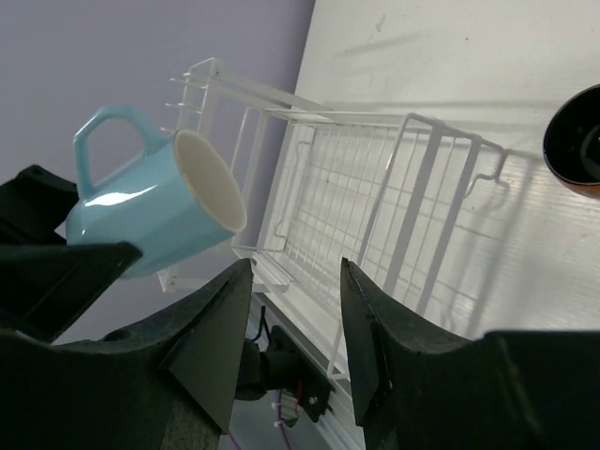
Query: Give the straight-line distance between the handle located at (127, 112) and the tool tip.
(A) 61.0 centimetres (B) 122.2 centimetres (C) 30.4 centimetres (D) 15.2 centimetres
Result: D
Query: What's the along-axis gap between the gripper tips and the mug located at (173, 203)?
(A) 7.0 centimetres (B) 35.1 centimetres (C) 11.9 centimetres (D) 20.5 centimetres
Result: A
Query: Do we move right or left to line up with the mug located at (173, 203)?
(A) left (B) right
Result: A
